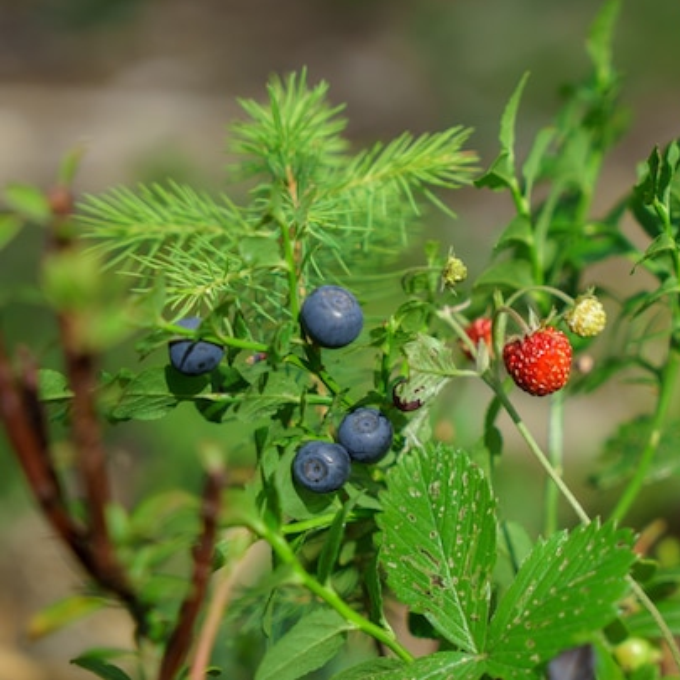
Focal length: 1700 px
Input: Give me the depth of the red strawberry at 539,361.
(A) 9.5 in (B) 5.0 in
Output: A
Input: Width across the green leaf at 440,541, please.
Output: 0.7 in
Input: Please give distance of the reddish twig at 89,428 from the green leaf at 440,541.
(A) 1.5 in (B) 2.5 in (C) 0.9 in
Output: B
